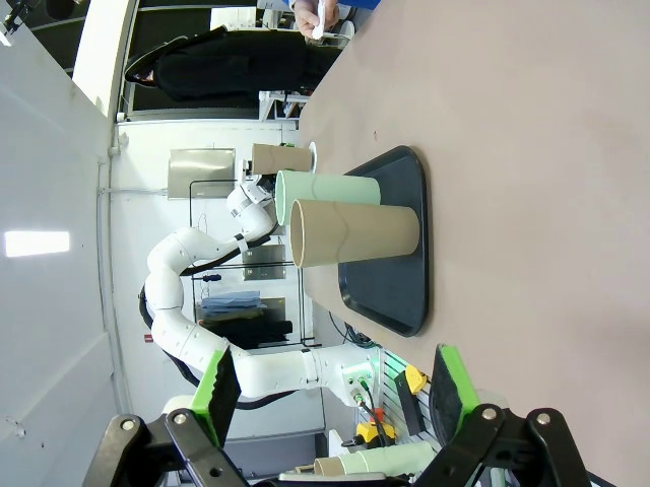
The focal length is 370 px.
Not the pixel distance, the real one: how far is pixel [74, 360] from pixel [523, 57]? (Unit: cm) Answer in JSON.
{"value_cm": 361.4}
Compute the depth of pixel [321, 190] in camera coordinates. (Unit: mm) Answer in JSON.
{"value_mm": 543}
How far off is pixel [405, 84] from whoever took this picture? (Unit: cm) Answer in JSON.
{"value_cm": 47.8}
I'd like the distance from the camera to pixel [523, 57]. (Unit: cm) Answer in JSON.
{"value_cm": 26.7}
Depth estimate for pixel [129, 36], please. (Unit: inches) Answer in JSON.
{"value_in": 138.5}
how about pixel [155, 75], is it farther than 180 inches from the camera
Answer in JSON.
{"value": false}
